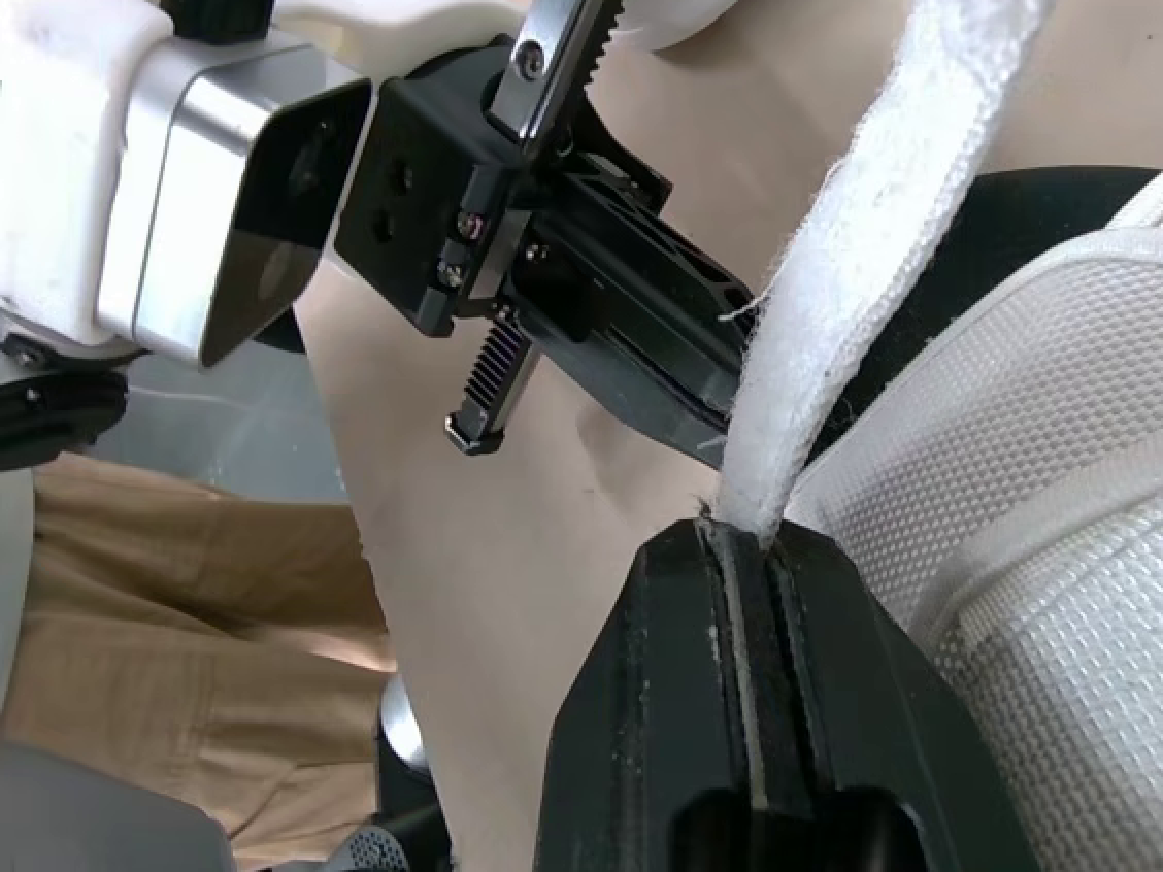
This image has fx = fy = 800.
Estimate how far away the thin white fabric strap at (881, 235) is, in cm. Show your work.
Real size ≈ 1.2 cm
Edge pixels: (816, 204), (927, 258)
Apparent size = √((927 − 816)² + (258 − 204)²) = 123 px
Distance = focal length × real size ÷ apparent size = 800 × 1.2 ÷ 123 = 7.8 cm
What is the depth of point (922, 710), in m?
0.062
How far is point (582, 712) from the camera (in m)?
0.064
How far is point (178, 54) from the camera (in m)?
0.097
